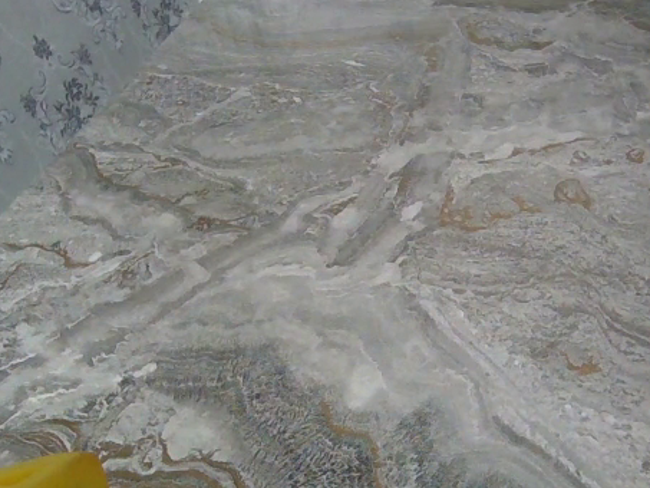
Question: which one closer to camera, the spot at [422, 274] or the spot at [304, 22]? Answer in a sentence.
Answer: The spot at [422, 274] is closest.

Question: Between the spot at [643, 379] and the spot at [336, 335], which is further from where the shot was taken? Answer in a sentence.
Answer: My answer is the spot at [336, 335].

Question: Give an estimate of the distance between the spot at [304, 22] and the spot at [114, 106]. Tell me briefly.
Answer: About 4.6 inches apart.

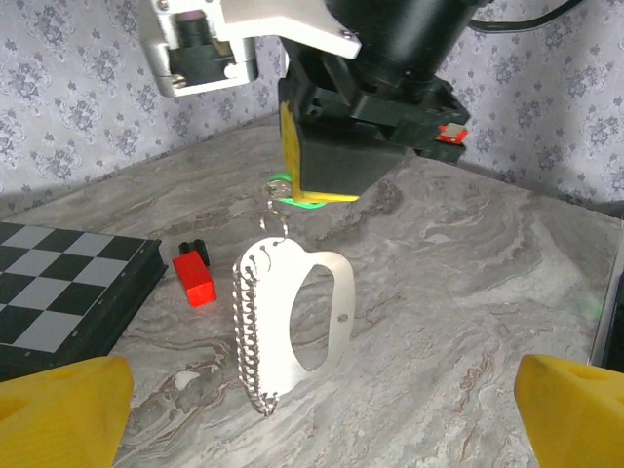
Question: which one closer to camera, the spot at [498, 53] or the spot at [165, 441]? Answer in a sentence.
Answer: The spot at [165, 441] is closest.

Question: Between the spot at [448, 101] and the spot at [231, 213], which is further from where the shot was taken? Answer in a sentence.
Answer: My answer is the spot at [231, 213].

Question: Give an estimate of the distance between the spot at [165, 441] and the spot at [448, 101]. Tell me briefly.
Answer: About 12.6 inches apart.

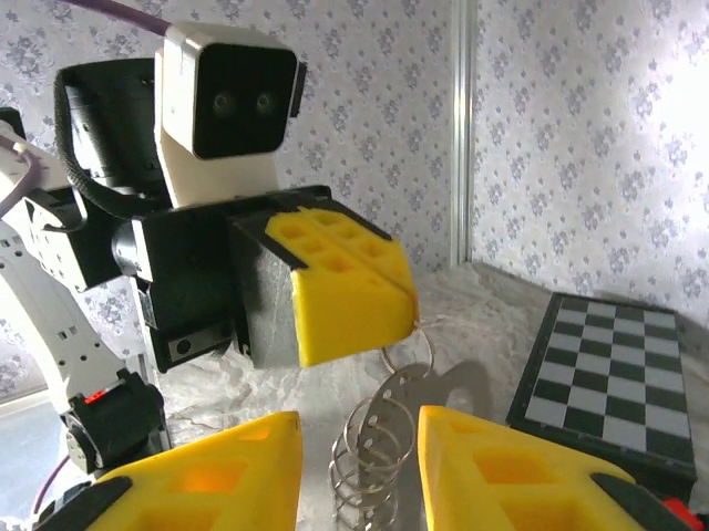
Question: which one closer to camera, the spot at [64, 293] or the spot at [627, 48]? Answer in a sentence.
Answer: The spot at [64, 293] is closest.

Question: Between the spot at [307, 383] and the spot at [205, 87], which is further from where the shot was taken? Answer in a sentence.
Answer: My answer is the spot at [307, 383].

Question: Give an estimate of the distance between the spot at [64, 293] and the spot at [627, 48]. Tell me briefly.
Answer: About 32.2 inches apart.

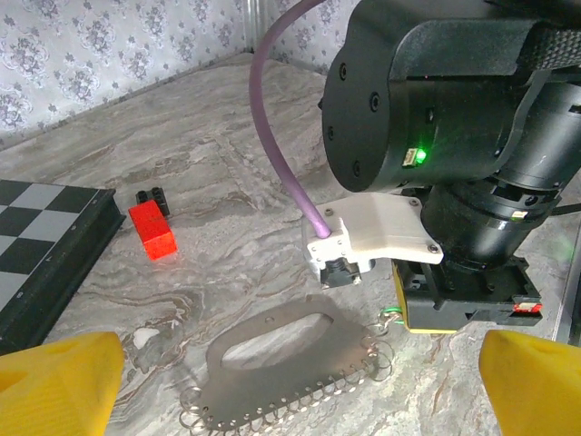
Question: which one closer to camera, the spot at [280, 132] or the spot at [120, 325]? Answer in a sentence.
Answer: The spot at [120, 325] is closest.

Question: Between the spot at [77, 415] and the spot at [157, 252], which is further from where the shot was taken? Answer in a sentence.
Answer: My answer is the spot at [157, 252].

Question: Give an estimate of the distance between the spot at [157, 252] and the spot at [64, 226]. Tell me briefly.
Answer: About 3.6 inches apart.

